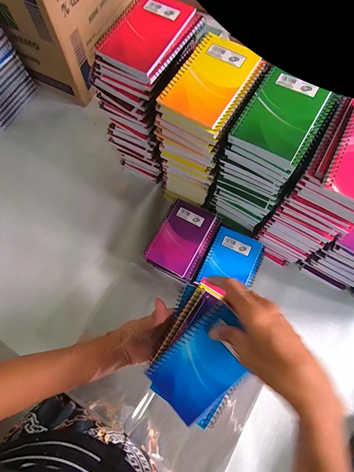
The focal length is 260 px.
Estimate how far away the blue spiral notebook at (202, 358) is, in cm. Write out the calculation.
Edge pixels: (238, 319), (159, 397)
Actual size ≈ 13.1 cm
Size in pixels = √((238 - 159)² + (397 - 319)²) = 111 px
Distance = focal length · actual size / size in pixels = 260 · 13.1 / 111 = 30.7 cm
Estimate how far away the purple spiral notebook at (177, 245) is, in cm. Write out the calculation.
Edge pixels: (199, 207), (165, 272)
Actual size ≈ 13.5 cm
Size in pixels = √((199 - 165)² + (272 - 207)²) = 73 px
Distance = focal length · actual size / size in pixels = 260 · 13.5 / 73 = 48.1 cm
